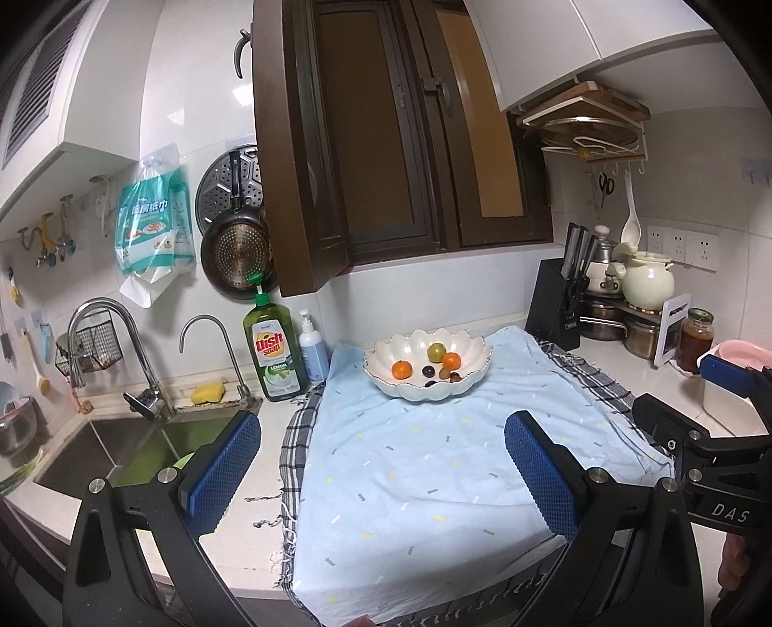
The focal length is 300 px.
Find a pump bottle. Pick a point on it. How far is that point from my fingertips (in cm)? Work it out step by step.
Where the fingertips would meet: at (381, 404), depth ~ 13.1 cm
Pump bottle: at (312, 349), depth ~ 68.9 cm
Ahead = object depth - fingertip depth = 68.9 - 13.1 = 55.8 cm
Right of the fingertips ~ -16.5 cm
Down from the fingertips ~ 1.7 cm
Total distance = sqrt(ahead**2 + right**2 + down**2) = sqrt(55.8**2 + (-16.5)**2 + 1.7**2) = 58.2 cm
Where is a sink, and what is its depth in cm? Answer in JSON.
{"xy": [139, 444], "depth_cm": 53.0}
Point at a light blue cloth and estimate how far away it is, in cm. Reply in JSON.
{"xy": [414, 472], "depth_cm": 41.1}
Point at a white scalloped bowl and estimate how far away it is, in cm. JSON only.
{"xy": [414, 389], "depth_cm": 53.3}
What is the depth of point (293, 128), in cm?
36.5
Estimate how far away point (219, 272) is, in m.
0.625
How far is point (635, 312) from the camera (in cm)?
53.7
